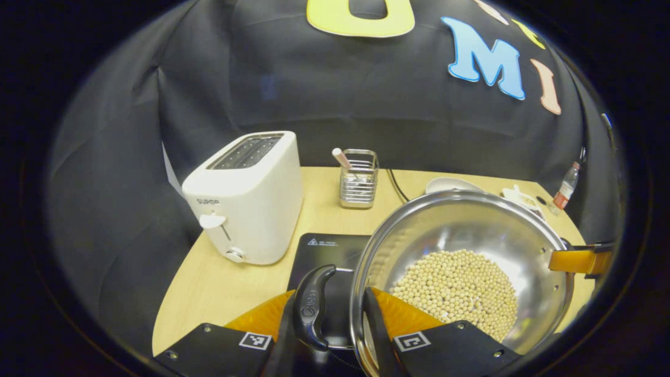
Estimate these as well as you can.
> dist the point at (376, 266) to the induction cooktop at (327, 251)? (Unit: cm) A rough figure will do. Digits only.
10
> Answer this for the image: the point at (331, 200) closer to the camera than the induction cooktop at (327, 251)?
no
> Give me the depth of the pot at (463, 236). (Unit: cm) A rough figure will do. Digits only.
22
> What's the distance to the point at (176, 191) from the camera position? (Unit: cm) A rough figure will do. Digits only.
53
> Depth-wise, which is further back, the point at (283, 301) or the point at (369, 273)?
point at (369, 273)
